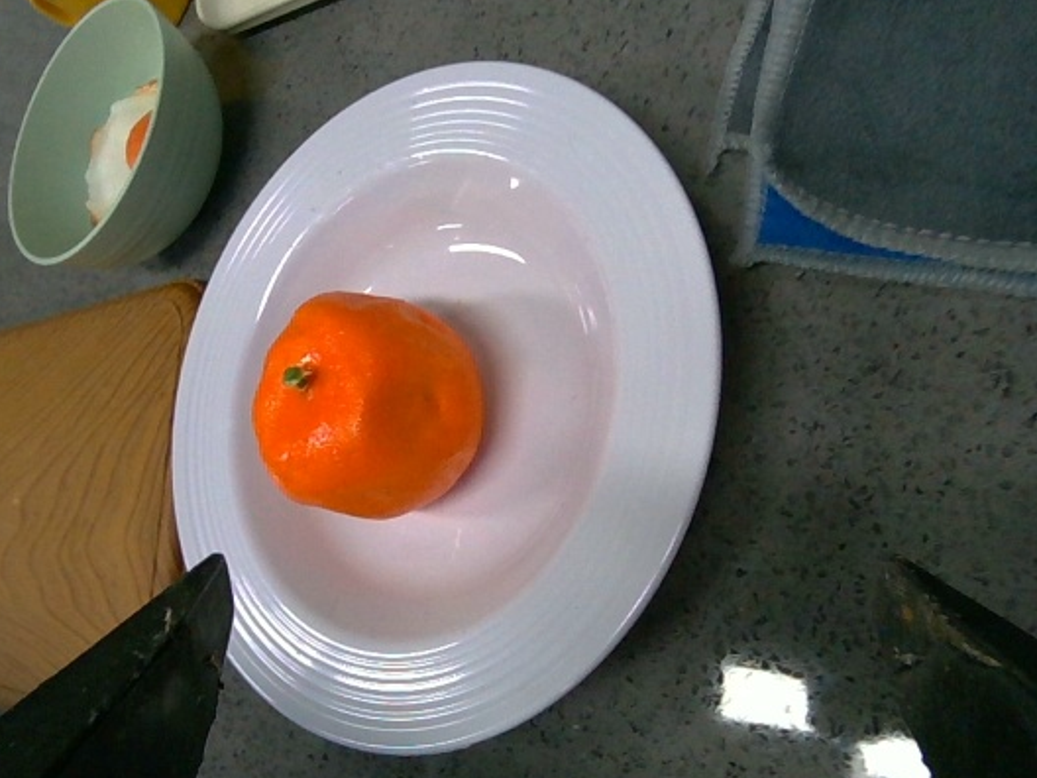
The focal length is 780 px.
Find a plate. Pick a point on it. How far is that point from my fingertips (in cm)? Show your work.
Where the fingertips would meet: pixel (533, 576), depth ~ 10.0 cm
Plate: pixel (629, 256), depth ~ 21.1 cm
Forward = object depth - fingertip depth = 21.1 - 10.0 = 11.1 cm
Right of the fingertips ~ 3.5 cm
Down from the fingertips ~ -6.1 cm
Straight-line distance = sqrt(forward**2 + right**2 + down**2) = sqrt(11.1**2 + 3.5**2 + (-6.1)**2) = 13.1 cm
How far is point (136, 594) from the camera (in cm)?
33.6
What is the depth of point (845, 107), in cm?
19.8
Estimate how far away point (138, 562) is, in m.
0.340
